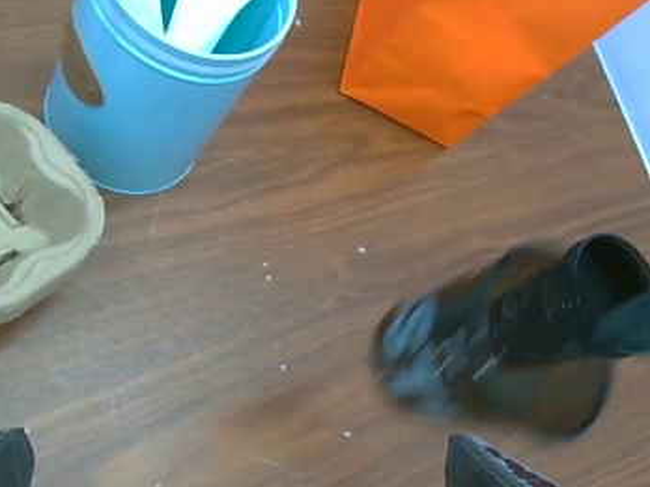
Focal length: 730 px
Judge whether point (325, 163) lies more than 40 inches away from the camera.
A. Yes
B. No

B

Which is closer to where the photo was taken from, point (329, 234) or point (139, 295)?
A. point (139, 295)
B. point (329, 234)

A

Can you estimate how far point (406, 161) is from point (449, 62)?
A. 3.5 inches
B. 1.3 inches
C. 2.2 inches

A

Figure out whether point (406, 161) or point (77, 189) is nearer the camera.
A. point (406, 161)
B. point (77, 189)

B

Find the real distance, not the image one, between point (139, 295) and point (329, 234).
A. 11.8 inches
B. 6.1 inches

B

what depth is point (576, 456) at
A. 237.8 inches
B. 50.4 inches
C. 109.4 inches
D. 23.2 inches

D

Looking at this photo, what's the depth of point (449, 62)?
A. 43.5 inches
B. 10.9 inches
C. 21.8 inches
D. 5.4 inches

C

